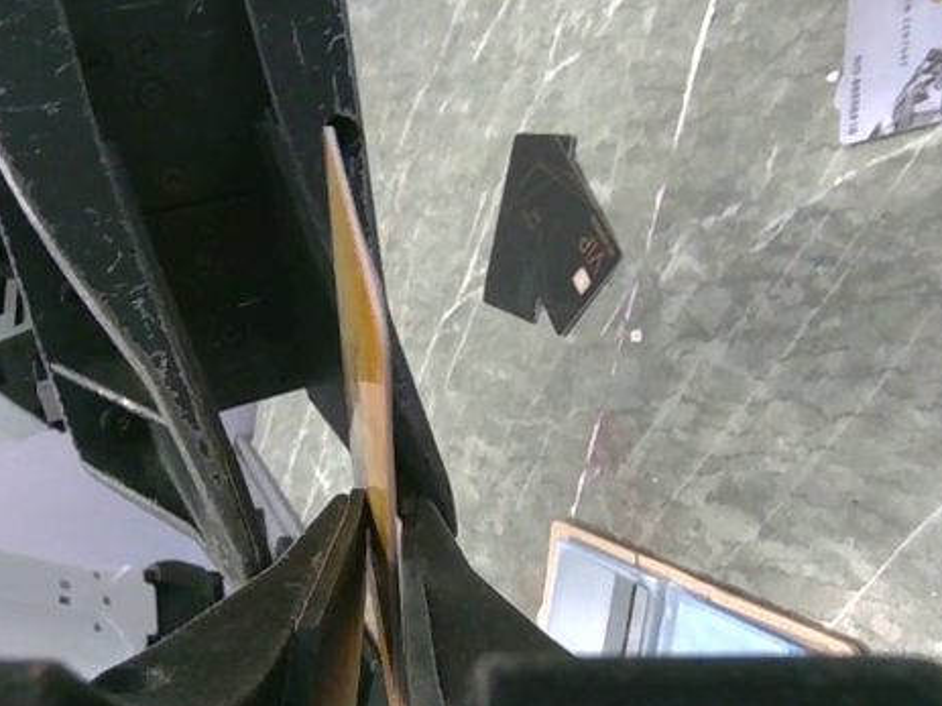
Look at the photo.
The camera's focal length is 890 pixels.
If I want to set a napkin beside the black card @ [556, 251] on the side away from the thin card @ [932, 43], which side of the black card @ [556, 251] is that in the image, right or left?
Answer:
left
Seen from the camera, which direction should I sweep my arm to get from the thin card @ [932, 43] over to the black card @ [556, 251]: left or right?
Answer:
left
Adding atmospheric haze in post, where far objects fade toward gray, which of the thin card @ [932, 43] or the black card @ [556, 251] would keep more of its original color?
Answer:
the thin card
With y measured upward from the image's bottom edge, is the y of the black card @ [556, 251] less than the y of the thin card @ [932, 43]?
Answer:
yes
